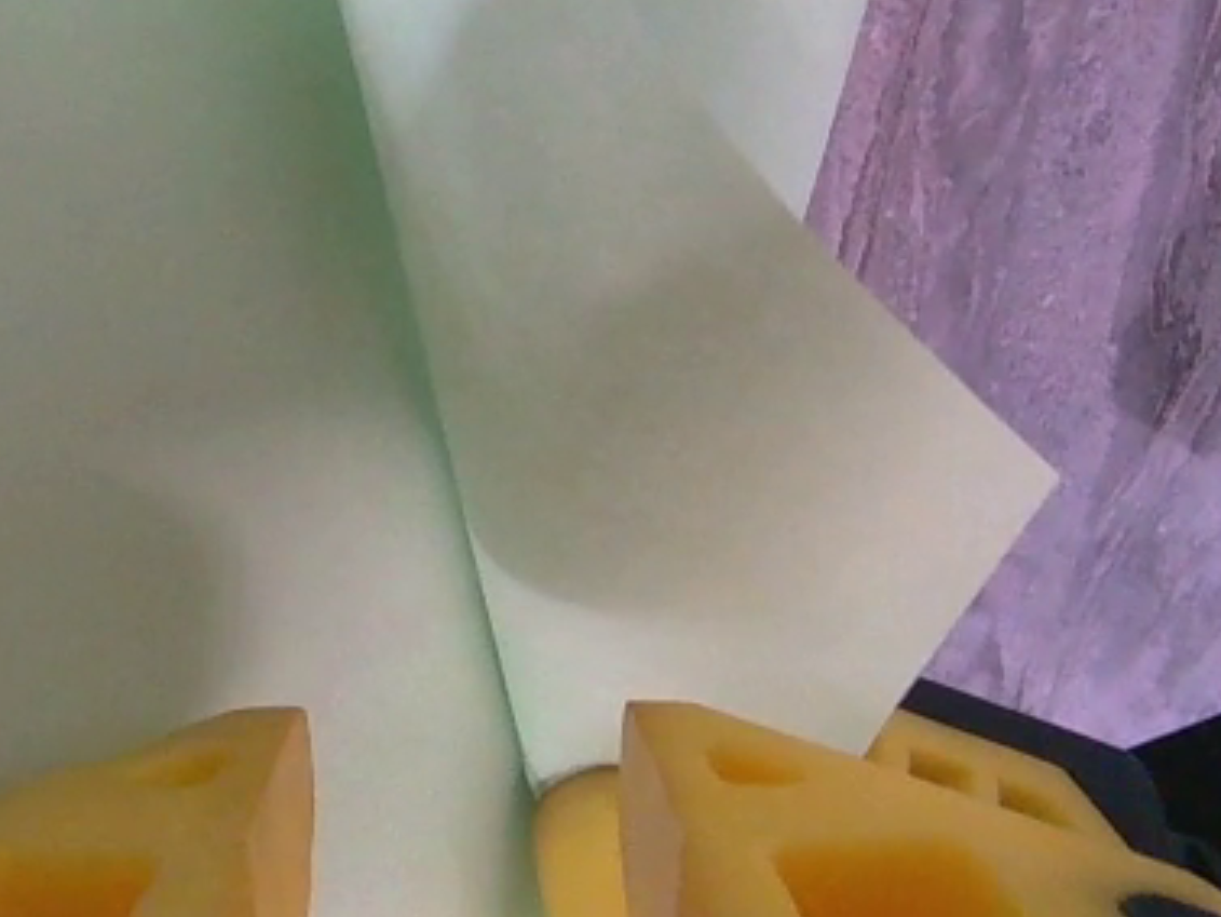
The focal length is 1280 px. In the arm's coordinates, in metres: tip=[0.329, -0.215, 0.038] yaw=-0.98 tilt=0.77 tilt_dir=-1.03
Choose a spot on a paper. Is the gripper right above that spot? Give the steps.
Paper: pixel (108, 166)
Going straight down, the gripper lands at: (292, 636)
Gap right in the image: about -0.011 m
Gap up in the image: about 0.045 m
Image right, in the arm's axes = (cos(yaw), sin(yaw)) = (cos(-0.98), sin(-0.98)) = (0.557, -0.830)
Image up, in the arm's axes = (-sin(yaw), cos(yaw)) = (0.830, 0.557)
Move = gap right * image right + gap up * image up = -0.011 * (0.557, -0.830) + 0.045 * (0.830, 0.557) = (0.031, 0.034) m
New position = tip + move = (0.329, -0.215) + (0.031, 0.034) = (0.360, -0.181) m
Length of the move = sqrt(0.031^2 + 0.034^2) = 0.046 m
Lined up (within 0.02 m)? 0.046 >= 0.02, so no
